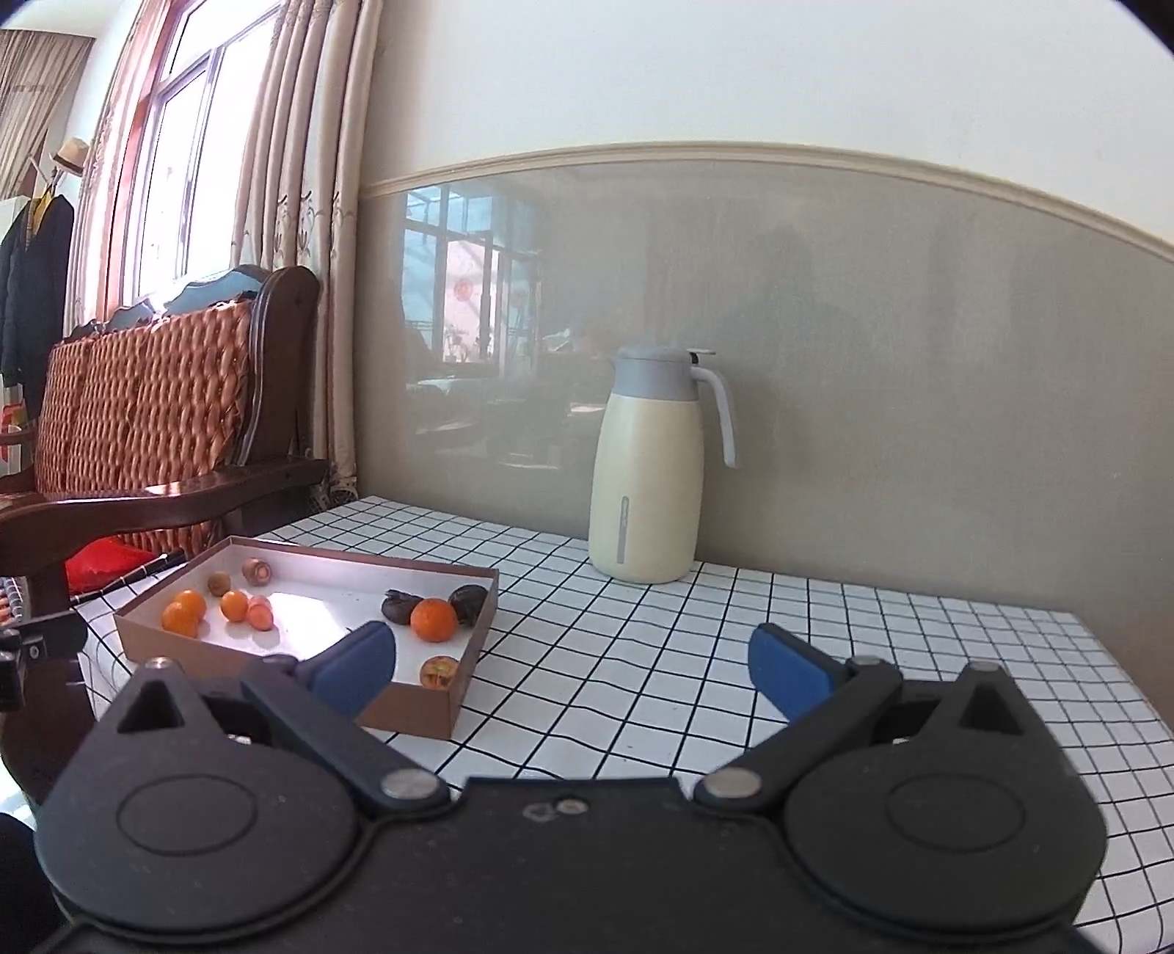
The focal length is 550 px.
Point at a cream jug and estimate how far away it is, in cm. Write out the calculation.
Position in the image: (646, 478)
Opposite edges: (636, 583), (686, 351)
Size in the image = sqrt((686 - 636)**2 + (583 - 351)**2) = 237 px
True size ~ 26.9 cm
Distance from the camera = focal length * true size / size in the image = 550 * 26.9 / 237 = 62.4 cm
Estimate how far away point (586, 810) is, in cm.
5.3
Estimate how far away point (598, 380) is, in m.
0.743
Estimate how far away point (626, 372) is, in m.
0.600
